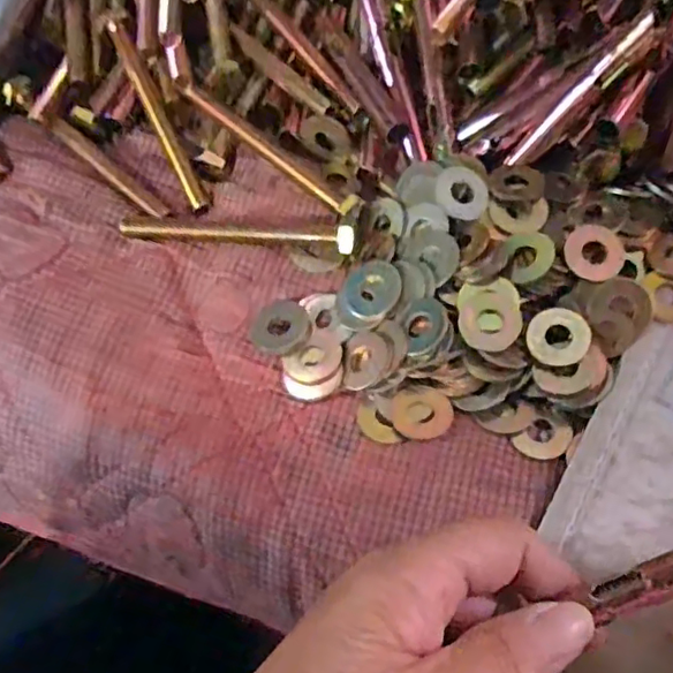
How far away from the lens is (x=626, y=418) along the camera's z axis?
0.811 feet

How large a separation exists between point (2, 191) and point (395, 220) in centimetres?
18.2

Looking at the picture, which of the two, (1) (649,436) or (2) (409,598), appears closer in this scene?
(2) (409,598)

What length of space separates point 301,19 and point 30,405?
0.23 m

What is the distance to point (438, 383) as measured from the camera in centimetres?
27.1

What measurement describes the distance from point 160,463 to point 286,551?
2.45 inches

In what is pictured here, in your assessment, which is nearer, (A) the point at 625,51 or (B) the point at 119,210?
(A) the point at 625,51

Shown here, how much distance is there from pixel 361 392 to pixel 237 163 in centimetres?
13.2

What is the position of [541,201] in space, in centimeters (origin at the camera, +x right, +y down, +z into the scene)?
(8.9, -5.7, 29.4)

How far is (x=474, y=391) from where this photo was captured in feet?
0.88

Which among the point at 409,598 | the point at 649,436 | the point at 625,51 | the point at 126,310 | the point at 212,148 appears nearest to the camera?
the point at 409,598

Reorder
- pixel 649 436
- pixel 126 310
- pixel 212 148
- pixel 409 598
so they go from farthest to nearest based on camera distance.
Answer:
pixel 212 148 > pixel 126 310 > pixel 649 436 > pixel 409 598

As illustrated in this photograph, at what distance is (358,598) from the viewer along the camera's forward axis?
170 mm

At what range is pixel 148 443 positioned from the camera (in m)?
0.28

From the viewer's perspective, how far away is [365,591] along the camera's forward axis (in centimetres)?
17.1

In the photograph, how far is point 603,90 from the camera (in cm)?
28.4

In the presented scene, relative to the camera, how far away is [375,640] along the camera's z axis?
0.16 m

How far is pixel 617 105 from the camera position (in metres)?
0.28

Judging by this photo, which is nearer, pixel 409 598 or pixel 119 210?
pixel 409 598

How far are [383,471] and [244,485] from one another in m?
0.05

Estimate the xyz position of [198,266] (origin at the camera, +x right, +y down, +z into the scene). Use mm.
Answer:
(-59, -29, 312)

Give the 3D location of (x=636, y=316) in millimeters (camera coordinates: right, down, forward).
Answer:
(120, -8, 263)

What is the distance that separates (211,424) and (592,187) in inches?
7.57
